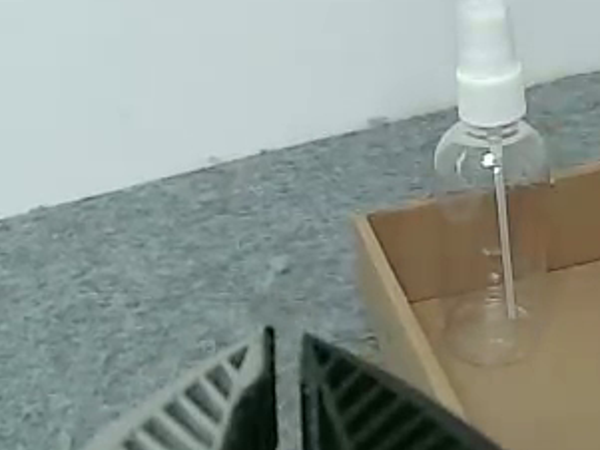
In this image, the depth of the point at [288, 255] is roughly 0.45 m.
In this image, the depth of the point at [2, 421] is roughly 0.38 m.
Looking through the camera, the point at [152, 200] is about 0.51 m away.
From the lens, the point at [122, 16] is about 0.48 m away.
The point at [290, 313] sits 0.41 m from the camera.
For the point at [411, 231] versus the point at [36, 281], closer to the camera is the point at [411, 231].
